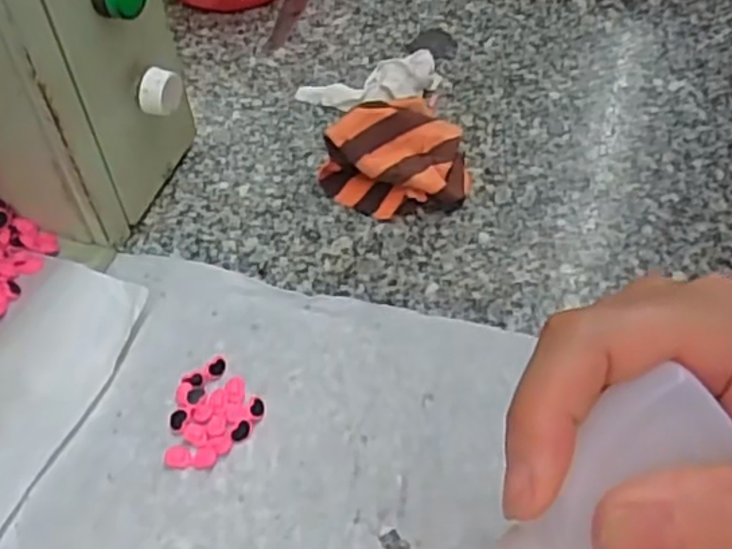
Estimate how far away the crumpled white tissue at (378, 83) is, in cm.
53.3
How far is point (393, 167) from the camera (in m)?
0.446
